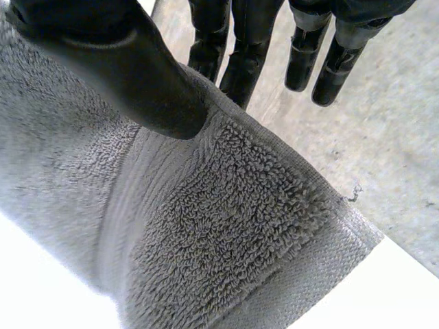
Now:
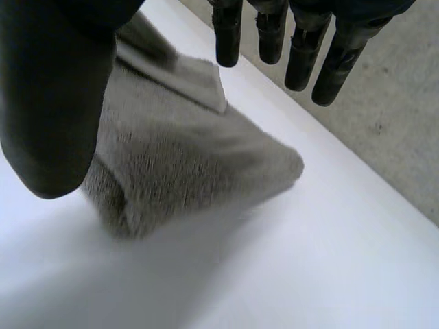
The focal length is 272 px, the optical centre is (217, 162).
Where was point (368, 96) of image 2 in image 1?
[323, 126]
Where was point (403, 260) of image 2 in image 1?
[346, 280]
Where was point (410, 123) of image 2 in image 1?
[361, 148]
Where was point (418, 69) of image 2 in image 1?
[361, 100]
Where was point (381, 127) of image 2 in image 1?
[337, 152]
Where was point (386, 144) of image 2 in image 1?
[343, 169]
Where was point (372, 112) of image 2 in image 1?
[328, 139]
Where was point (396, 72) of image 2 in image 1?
[343, 103]
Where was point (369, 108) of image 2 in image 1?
[325, 136]
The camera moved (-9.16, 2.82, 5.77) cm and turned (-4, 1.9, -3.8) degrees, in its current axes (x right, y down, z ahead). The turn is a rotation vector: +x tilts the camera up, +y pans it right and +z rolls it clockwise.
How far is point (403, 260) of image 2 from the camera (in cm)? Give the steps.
Same point in image 1: (346, 280)
Lens distortion: small
Without the rotation = (346, 280) rotated by (4, -1.9, 3.8) degrees = (325, 264)
Shift in x = 325 - 403 = -78 px
Pixels from centre = 325 - 217 = 108 px
Depth = (focal length · move right - pixels from centre · move ahead) / shift = (272 · (-9.16) - 108 · 5.77) / (-78) = (-2491.52 - 623.16) / (-78) = -3114.68 / (-78) = 39.9 cm
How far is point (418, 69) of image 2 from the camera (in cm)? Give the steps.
Same point in image 1: (361, 100)
Lens distortion: small
Without the rotation = (361, 100) rotated by (4, -1.9, 3.8) degrees = (356, 90)
Shift in x = 356 - 418 = -62 px
Pixels from centre = 356 - 217 = 139 px
Depth = (focal length · move right - pixels from centre · move ahead) / shift = (272 · (-9.16) - 139 · 5.77) / (-62) = (-2491.52 - 802.03) / (-62) = -3293.55 / (-62) = 53.1 cm
